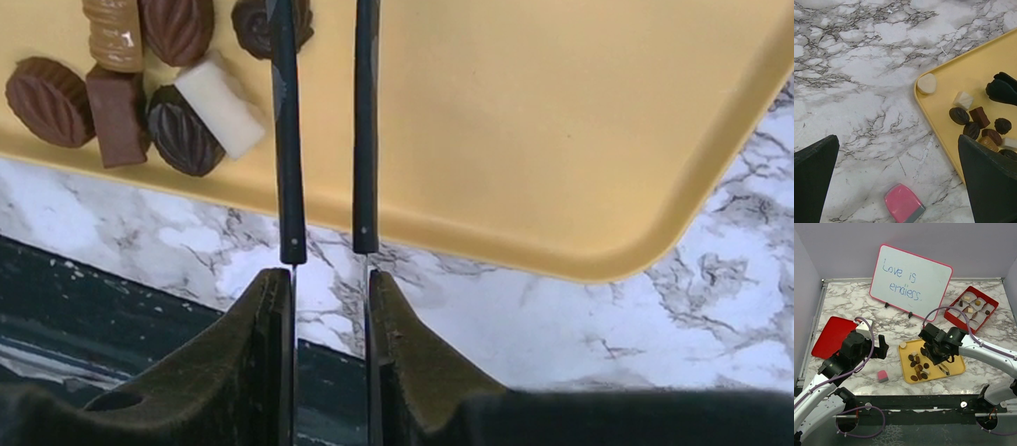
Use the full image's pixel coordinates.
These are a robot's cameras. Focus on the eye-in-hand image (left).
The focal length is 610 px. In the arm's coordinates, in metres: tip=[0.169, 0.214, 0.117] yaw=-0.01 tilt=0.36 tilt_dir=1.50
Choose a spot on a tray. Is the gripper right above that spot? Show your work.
Tray: at (594, 51)
Spot straight below the gripper: (334, 124)
Offset right in the picture ≈ 0.097 m
Offset up in the picture ≈ 0.028 m
Picture right, in the arm's axes = (cos(yaw), sin(yaw)) = (cos(-0.01), sin(-0.01)) = (1.000, -0.010)
Picture up, in the arm's axes = (-sin(yaw), cos(yaw)) = (0.010, 1.000)
Move = offset right × picture right + offset up × picture up = 0.097 × (1.000, -0.010) + 0.028 × (0.010, 1.000) = (0.097, 0.027) m
New position = tip + move = (0.169, 0.214) + (0.097, 0.027) = (0.266, 0.241) m
Length of the move = √(0.097² + 0.027²) = 0.101 m
Lined up (within 0.02 m)? 0.101 ≥ 0.02, so no
